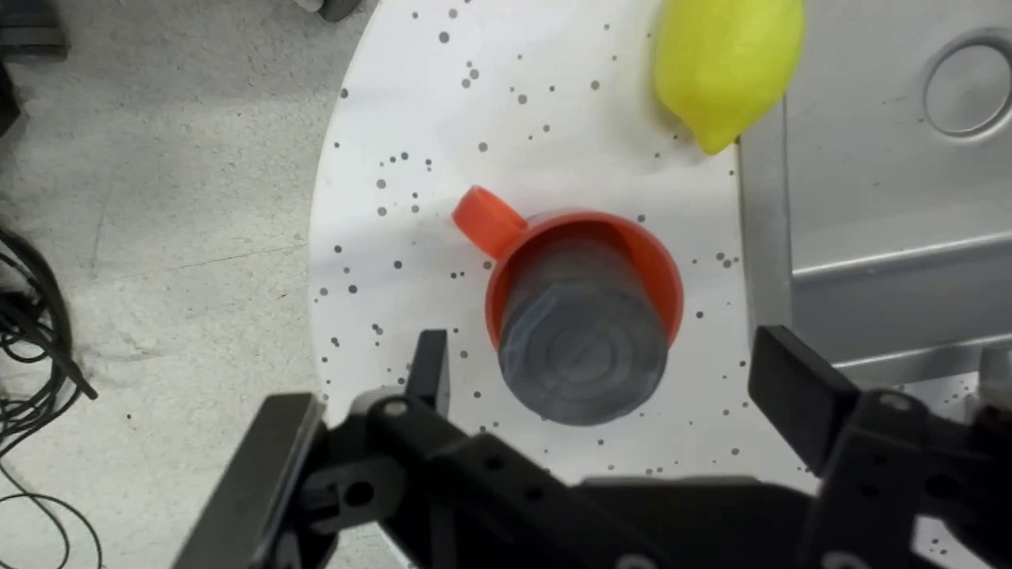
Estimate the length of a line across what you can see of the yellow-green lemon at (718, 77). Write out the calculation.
Real span ~ 3.8 cm
Opposite edges: (651, 77), (791, 77)
Apparent span = 791 - 651 = 140 px
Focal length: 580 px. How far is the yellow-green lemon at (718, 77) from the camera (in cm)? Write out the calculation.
Distance = focal length * real span / apparent span = 580 * 3.8 / 140 = 15.7 cm
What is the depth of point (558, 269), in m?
0.151
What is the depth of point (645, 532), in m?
0.083
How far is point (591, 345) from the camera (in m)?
0.143
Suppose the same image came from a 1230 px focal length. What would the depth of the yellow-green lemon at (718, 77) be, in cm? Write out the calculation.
Distance = focal length * real span / apparent span = 1230 * 3.8 / 140 = 33.4 cm
